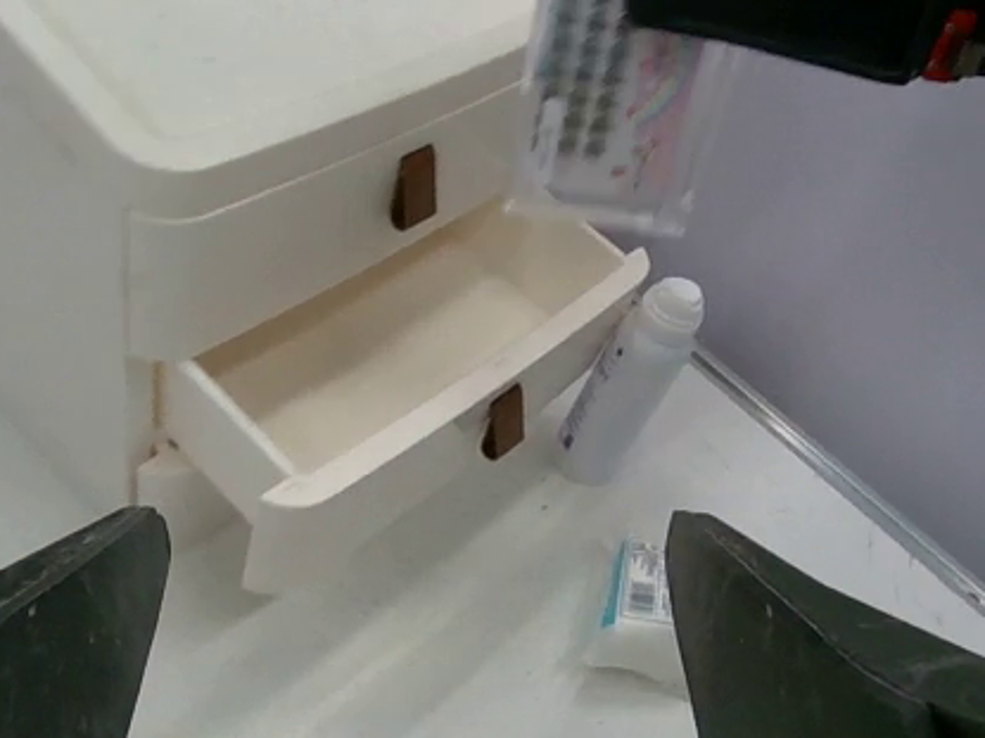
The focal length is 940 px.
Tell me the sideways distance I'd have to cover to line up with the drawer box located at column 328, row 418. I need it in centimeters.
Left by 5.4 cm.

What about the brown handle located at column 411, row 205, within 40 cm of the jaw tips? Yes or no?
Yes.

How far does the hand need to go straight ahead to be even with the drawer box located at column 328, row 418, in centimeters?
21.6 cm.

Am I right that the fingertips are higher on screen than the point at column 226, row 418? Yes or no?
No.

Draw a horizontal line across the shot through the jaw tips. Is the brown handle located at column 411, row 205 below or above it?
Above.

